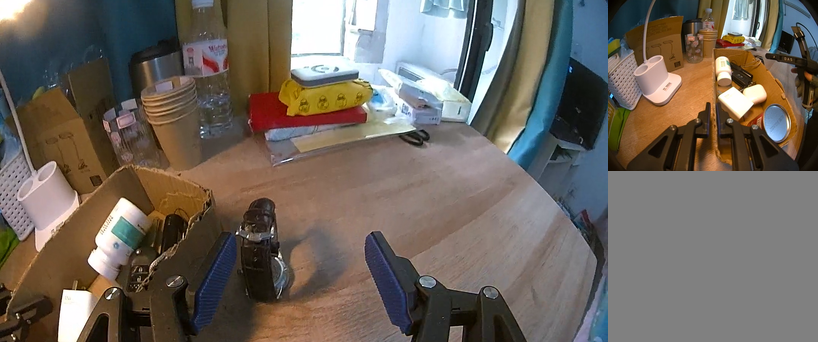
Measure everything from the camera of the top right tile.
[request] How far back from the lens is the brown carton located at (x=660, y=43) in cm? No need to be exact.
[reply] 17
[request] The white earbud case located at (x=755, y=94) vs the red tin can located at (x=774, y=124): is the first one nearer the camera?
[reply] no
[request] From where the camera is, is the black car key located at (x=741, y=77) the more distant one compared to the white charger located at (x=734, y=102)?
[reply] yes
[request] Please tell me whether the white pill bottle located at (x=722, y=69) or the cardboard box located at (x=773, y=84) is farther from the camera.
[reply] white pill bottle
